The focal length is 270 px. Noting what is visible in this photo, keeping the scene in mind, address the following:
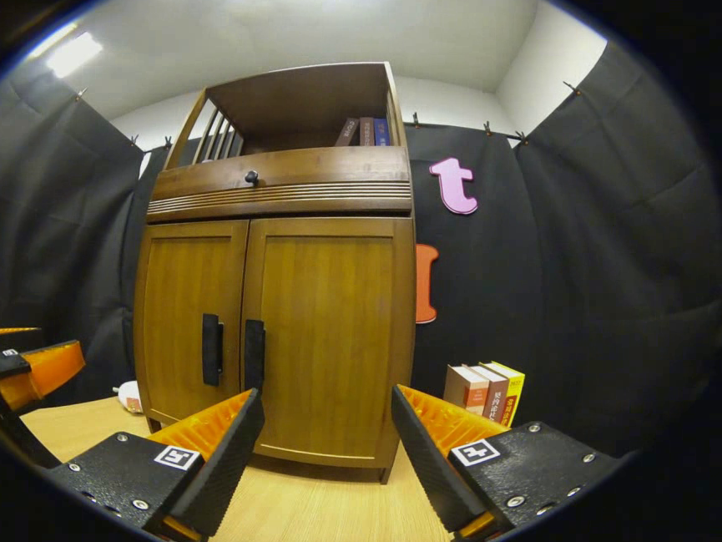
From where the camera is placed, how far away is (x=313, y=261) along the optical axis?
415 mm

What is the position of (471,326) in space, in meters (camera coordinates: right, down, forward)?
(0.401, 0.226, 0.892)

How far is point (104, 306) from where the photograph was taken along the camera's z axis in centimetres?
79.1

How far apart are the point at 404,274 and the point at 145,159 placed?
1716 mm

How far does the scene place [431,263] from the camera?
947 mm

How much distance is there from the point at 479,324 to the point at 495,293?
13.9 centimetres

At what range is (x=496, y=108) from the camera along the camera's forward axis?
1.44 meters

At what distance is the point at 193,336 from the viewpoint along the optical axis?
0.41 meters

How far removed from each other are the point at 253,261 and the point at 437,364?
2.496 feet

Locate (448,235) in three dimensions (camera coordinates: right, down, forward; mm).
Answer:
(331, -149, 961)

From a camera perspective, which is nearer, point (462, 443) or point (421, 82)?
point (462, 443)

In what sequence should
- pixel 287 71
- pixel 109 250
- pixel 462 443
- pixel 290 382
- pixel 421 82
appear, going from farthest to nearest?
pixel 421 82, pixel 109 250, pixel 287 71, pixel 290 382, pixel 462 443

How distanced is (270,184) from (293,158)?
0.247ft

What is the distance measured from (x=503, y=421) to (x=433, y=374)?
48.8cm

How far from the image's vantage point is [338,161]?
0.45m

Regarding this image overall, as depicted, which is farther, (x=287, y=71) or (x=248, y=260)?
(x=287, y=71)

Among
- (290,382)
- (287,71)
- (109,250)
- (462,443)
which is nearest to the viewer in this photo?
(462,443)

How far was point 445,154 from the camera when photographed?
1.03 meters

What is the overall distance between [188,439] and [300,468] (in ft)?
1.72

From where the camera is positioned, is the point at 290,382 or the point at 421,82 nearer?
the point at 290,382

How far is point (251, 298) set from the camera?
0.41m

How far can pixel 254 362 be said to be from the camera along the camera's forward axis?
360 millimetres

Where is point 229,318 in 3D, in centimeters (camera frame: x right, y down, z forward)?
(-22.1, 9.4, 41.2)
